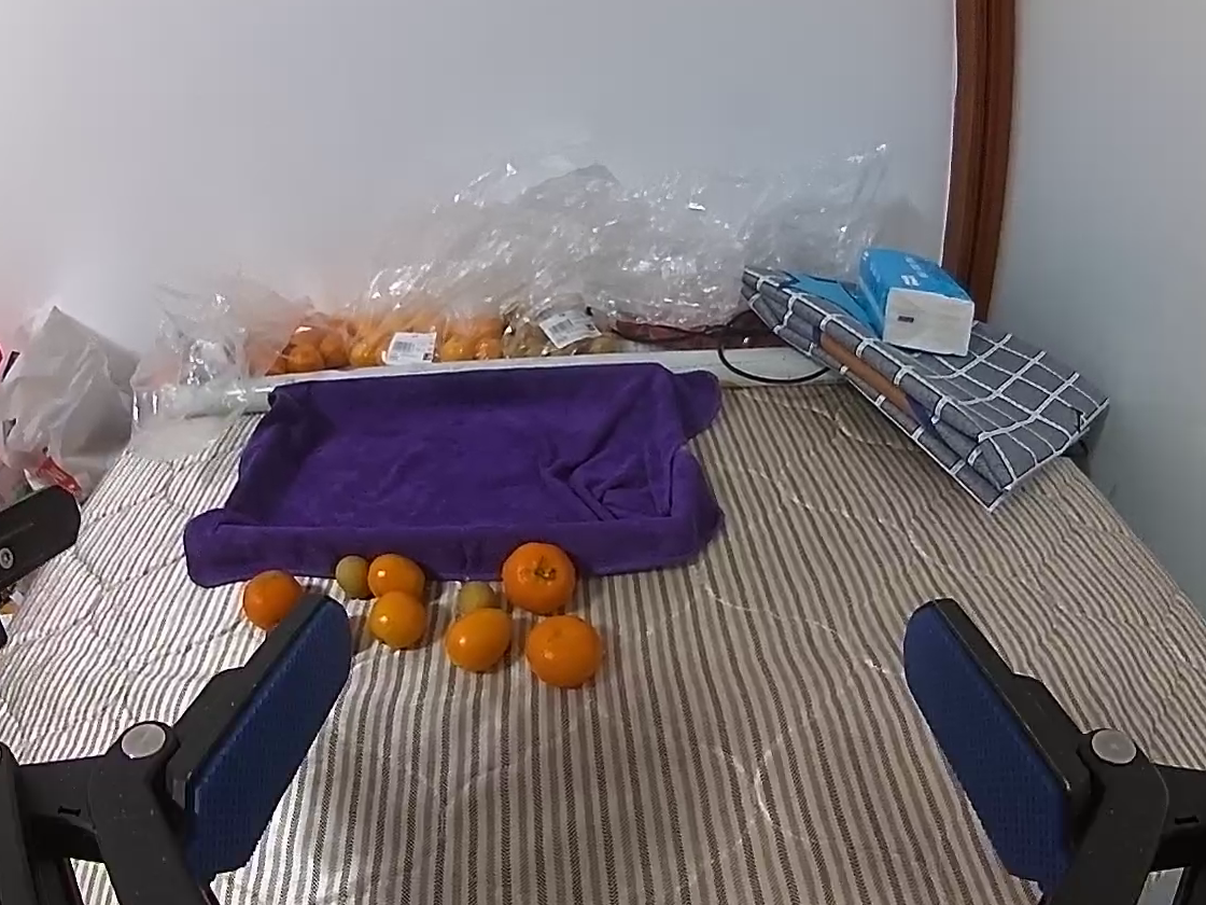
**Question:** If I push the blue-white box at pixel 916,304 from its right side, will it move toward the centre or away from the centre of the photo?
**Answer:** toward the centre

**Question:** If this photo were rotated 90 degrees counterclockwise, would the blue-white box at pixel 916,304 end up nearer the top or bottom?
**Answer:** top

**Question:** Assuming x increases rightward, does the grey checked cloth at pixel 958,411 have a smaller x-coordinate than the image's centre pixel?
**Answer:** no

